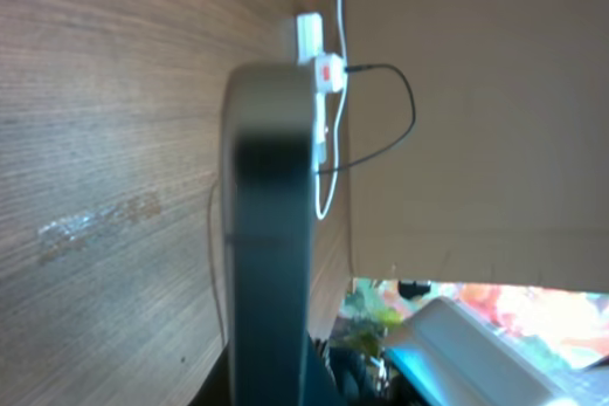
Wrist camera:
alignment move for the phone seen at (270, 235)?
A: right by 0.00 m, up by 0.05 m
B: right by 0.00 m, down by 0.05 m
A
